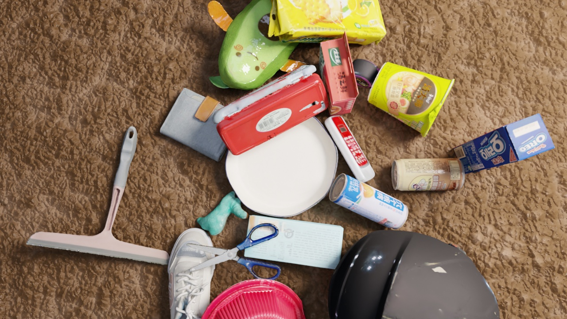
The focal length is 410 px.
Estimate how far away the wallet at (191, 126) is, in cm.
78.4
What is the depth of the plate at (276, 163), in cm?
76.0
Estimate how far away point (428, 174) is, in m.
0.702
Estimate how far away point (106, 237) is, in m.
0.760
